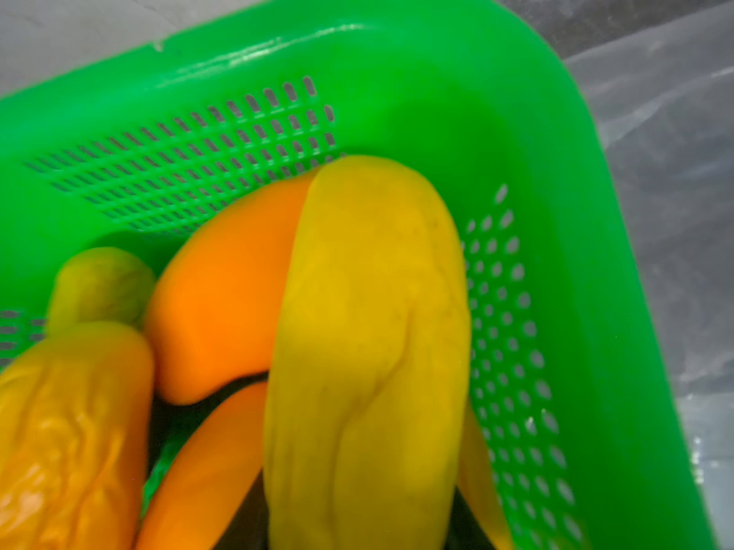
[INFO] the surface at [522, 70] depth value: 7.5 centimetres
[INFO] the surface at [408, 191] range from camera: 8.3 centimetres
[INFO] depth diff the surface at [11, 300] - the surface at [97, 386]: 4.3 centimetres
